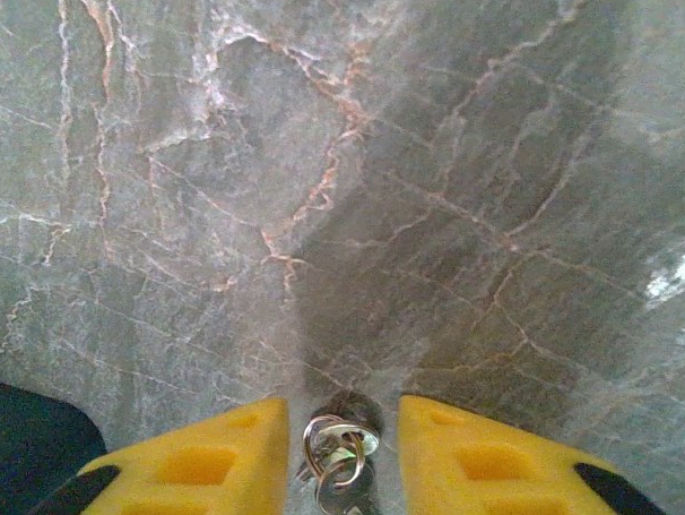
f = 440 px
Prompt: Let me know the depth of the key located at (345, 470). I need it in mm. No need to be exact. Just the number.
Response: 99

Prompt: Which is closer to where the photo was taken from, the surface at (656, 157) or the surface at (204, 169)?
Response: surface at (656, 157)

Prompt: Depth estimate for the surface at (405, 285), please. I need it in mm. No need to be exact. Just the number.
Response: 80

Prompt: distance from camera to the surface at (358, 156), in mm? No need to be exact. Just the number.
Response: 73

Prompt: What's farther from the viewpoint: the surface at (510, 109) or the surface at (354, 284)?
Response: surface at (354, 284)

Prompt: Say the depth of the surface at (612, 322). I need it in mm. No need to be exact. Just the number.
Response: 71

